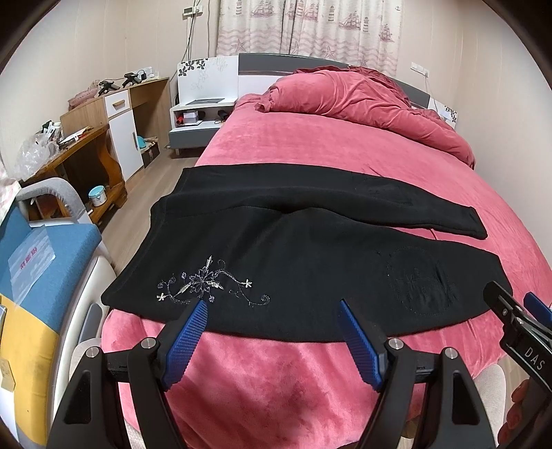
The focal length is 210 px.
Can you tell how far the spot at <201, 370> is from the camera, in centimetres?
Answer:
~20.2 cm
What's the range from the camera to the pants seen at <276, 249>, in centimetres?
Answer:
~33.2 cm
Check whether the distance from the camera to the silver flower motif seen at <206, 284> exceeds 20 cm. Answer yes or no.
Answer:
yes
